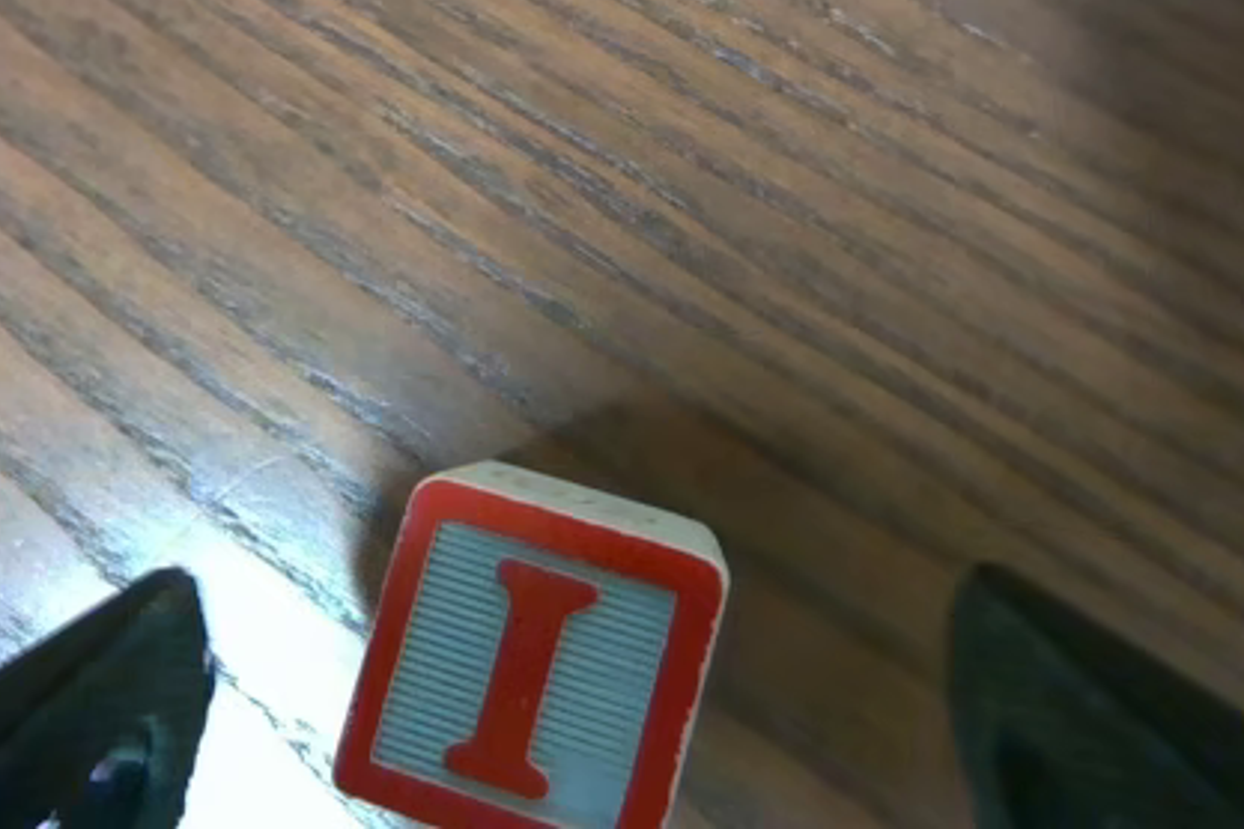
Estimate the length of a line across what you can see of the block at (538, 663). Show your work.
Physical size ≈ 2.9 cm
Edge pixels: (377, 619), (697, 707)
Size in the image = √((697 - 377)² + (707 - 619)²) = 332 px
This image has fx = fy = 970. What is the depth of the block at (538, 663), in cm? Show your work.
Depth = focal length · physical size / size in the image = 970 · 2.9 / 332 = 8.5 cm
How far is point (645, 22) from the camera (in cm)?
12.3
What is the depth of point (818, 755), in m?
0.11
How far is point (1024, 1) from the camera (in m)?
0.12
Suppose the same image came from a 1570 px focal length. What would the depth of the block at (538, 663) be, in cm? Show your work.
Depth = focal length · physical size / size in the image = 1570 · 2.9 / 332 = 13.7 cm
